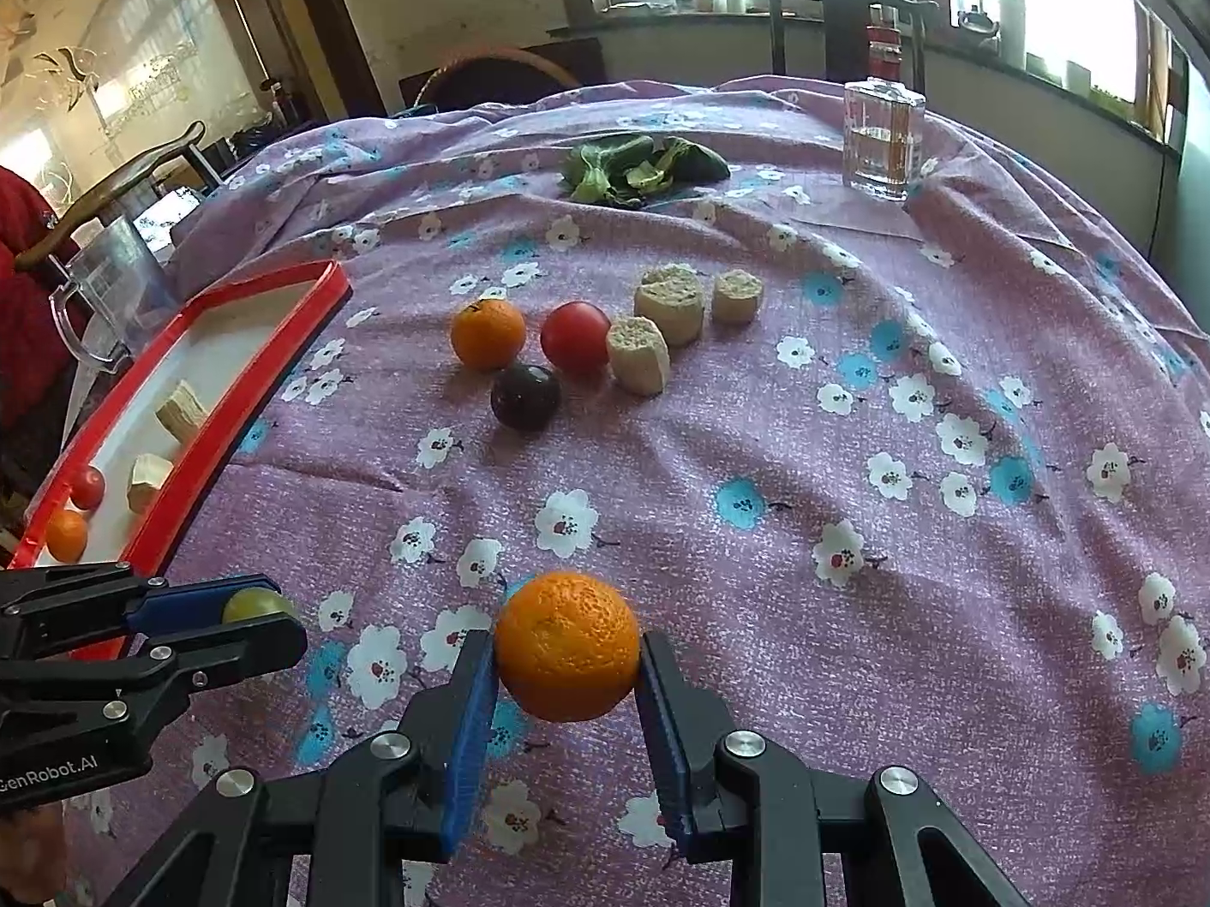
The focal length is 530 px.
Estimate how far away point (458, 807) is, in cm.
7.3
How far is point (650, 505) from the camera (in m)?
0.183
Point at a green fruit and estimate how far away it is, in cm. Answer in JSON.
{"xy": [250, 602], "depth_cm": 15.3}
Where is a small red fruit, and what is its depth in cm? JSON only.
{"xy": [574, 331], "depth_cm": 21.4}
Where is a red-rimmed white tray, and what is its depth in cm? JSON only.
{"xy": [236, 339], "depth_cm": 34.5}
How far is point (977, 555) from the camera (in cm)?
14.3
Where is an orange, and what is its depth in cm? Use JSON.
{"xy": [565, 633], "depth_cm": 10.8}
